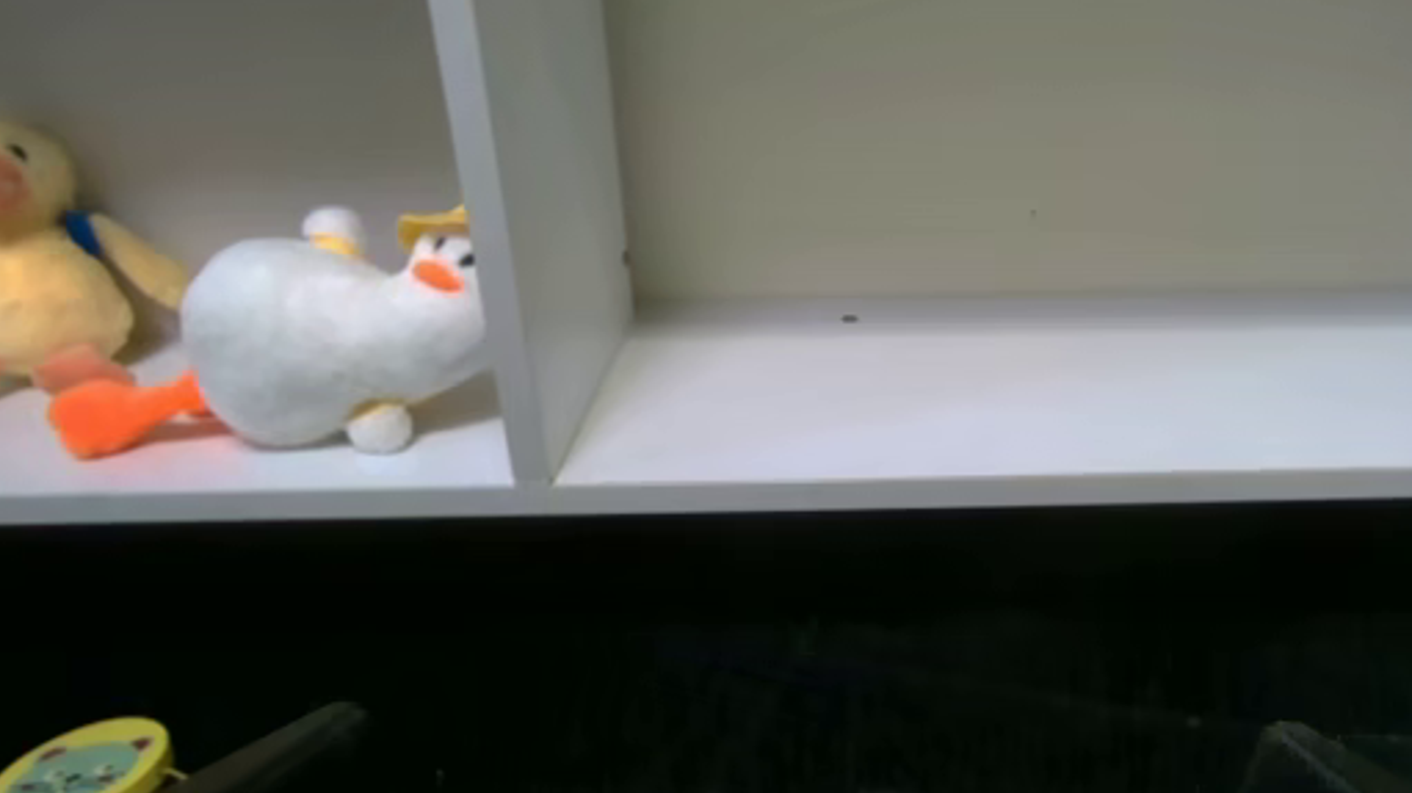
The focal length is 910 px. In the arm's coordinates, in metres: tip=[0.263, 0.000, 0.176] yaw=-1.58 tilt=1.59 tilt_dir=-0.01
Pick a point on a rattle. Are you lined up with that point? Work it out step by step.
Rattle: at (59, 780)
Spot straight below the gripper: below the image
Error right in the image ≈ -0.259 m
Error up in the image ≈ 0.135 m
Image right, in the arm's axes = (cos(yaw), sin(yaw)) = (cos(-1.58), sin(-1.58)) = (-0.009, -1.000)
Image up, in the arm's axes = (-sin(yaw), cos(yaw)) = (1.000, -0.009)
Move = error right × image right + error up × image up = -0.259 × (-0.009, -1.000) + 0.135 × (1.000, -0.009) = (0.137, 0.258) m
Target = tip + move = (0.263, 0.000) + (0.137, 0.258) = (0.400, 0.258) m
Length of the move = √(0.137² + 0.258²) = 0.292 m
Lined up (within 0.02 m)? 0.292 ≥ 0.02, so no
